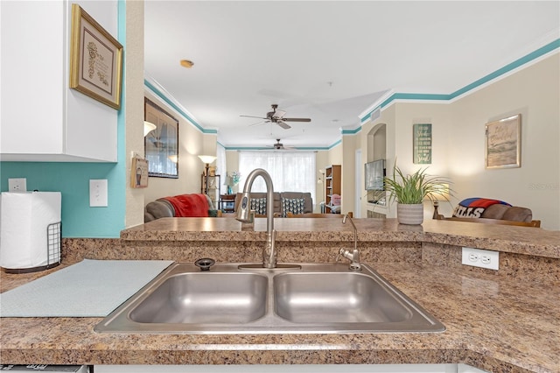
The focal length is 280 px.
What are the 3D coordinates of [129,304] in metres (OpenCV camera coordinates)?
(-0.40, 0.32, 0.76)

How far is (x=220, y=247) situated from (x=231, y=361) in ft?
2.03

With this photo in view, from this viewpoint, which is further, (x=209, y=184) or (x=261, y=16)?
(x=209, y=184)

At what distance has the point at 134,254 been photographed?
3.86ft

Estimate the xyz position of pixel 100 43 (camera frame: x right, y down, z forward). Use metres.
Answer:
(-0.66, -0.53, 1.04)

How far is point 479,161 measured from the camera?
12.5ft

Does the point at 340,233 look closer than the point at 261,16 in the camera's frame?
Yes

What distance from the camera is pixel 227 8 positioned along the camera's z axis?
237 cm

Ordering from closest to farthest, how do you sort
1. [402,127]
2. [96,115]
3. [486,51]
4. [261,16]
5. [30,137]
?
[30,137] < [96,115] < [261,16] < [486,51] < [402,127]

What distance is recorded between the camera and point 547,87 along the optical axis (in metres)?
2.82

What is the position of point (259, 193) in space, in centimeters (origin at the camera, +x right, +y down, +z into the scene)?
(-47, 17, 643)

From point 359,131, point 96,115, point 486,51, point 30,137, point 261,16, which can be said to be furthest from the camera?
point 359,131

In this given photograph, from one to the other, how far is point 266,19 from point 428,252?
7.72ft

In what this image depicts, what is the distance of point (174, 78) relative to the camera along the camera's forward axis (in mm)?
3869

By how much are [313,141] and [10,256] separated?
830cm

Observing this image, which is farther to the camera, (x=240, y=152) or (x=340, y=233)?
(x=240, y=152)

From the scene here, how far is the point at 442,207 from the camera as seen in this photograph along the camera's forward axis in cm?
441

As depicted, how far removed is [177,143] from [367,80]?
10.6 feet

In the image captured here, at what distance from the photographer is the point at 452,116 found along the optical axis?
14.4ft

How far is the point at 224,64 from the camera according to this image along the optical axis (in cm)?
342

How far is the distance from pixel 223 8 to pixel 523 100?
3.25 meters

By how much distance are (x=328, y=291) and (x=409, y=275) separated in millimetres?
290

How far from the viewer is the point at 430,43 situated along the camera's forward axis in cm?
294
